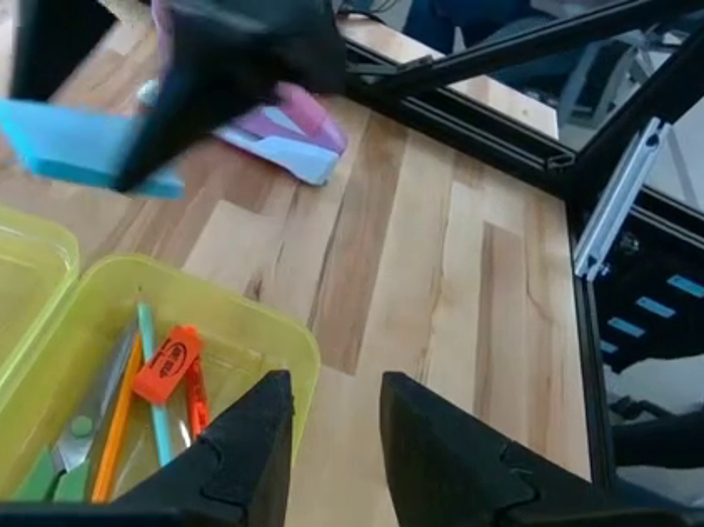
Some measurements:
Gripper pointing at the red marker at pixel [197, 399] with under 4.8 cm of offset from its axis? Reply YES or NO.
NO
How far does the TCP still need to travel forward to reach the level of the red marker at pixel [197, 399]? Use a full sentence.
Counting only the direction the gripper points, the red marker at pixel [197, 399] is ahead of the jaw tips by 17.0 cm.
